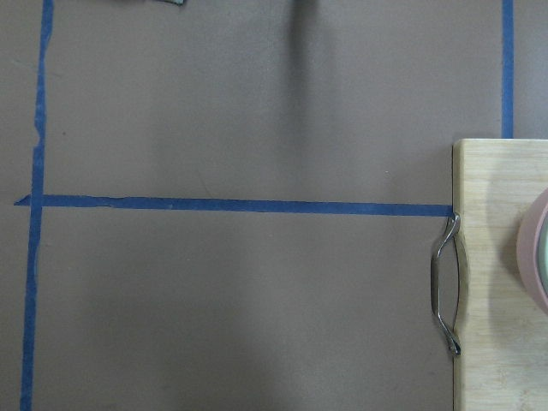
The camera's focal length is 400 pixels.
Measured in 3D, the distance from the point at <136, 157> to the point at <324, 314> is 0.207 meters.
Seen from the camera, the point at <413, 310> lies at a depth of 0.336 meters.
Along the camera's viewing axis, the point at <491, 156> is 0.324 meters out.
The distance between the lens and the point at <137, 77> is 0.338 meters.
The segment joining the point at <334, 63> and the point at <360, 190> has a length of 0.112 meters.
A string stretched from the point at <413, 310> to the point at <491, 156> would measure 0.143 meters.
Along the camera's viewing axis, the point at <324, 314> is 0.335 meters out.
